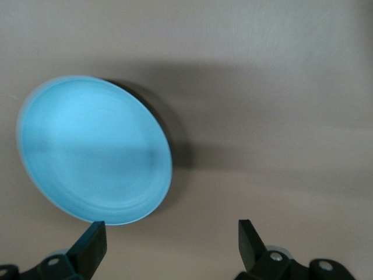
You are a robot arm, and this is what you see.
- Would a 42cm slot accommodate the blue plate at (93,148) widthwise?
A: Yes
B: No
- A: Yes
- Tell me the distance from the viewpoint to the blue plate at (93,148).
A: 30.3cm
B: 15.3cm
- A: 30.3cm
